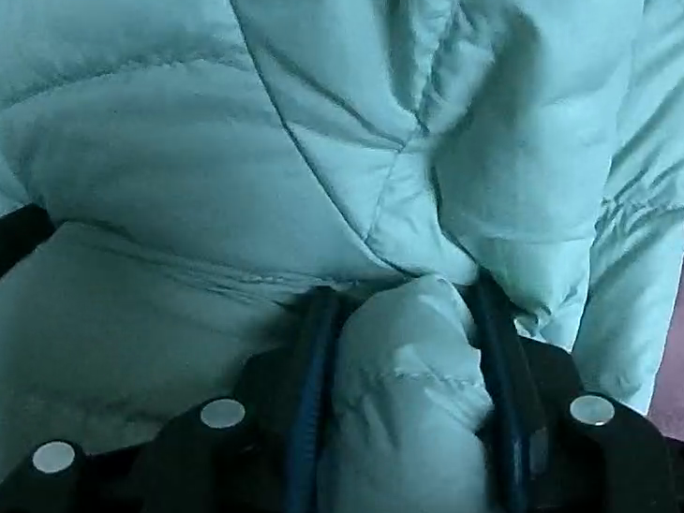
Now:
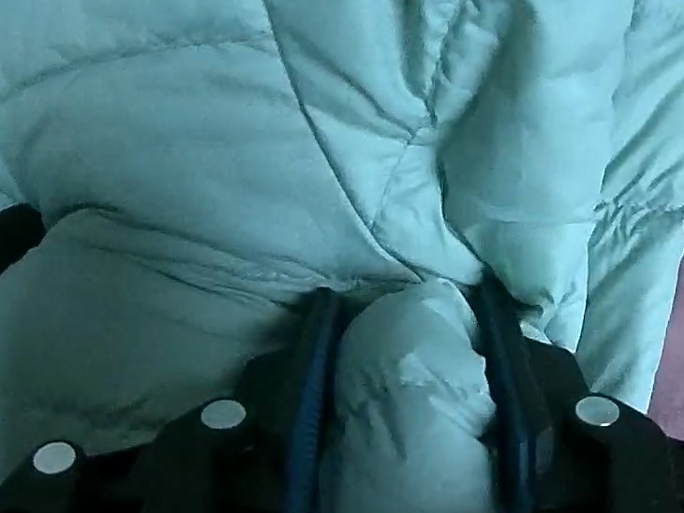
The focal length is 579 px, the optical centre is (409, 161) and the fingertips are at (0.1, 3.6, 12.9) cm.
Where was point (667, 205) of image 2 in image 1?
[669, 203]
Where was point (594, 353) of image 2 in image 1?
[591, 352]
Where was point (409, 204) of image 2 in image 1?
[403, 214]
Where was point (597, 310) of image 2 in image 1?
[596, 307]
